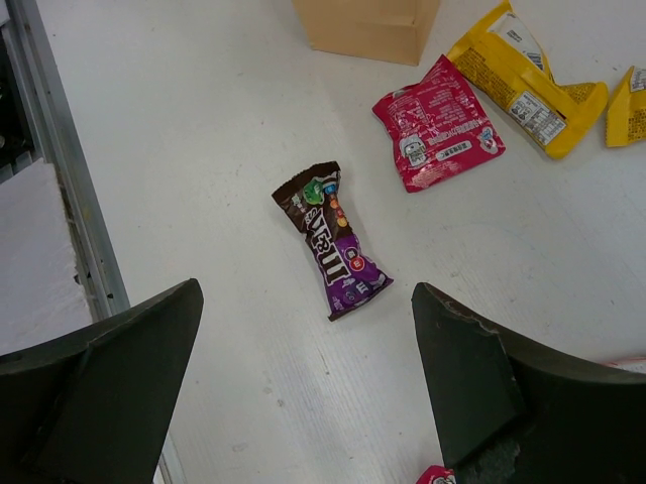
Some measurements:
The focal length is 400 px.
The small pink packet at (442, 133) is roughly 8.3 cm across.
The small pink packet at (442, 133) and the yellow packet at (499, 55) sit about 7.5 cm from each other.
